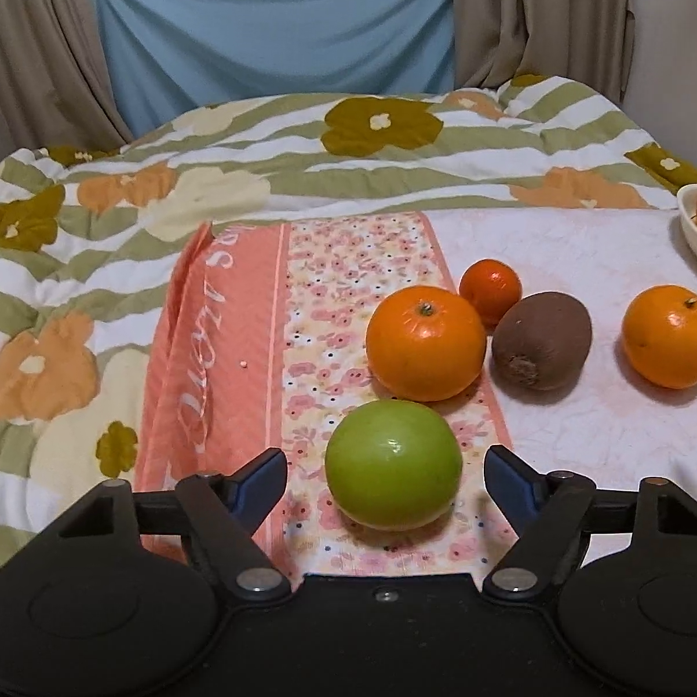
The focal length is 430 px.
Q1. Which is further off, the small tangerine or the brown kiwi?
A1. the small tangerine

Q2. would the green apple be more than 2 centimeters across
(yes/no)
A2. yes

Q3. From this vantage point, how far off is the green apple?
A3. about 14.4 centimeters

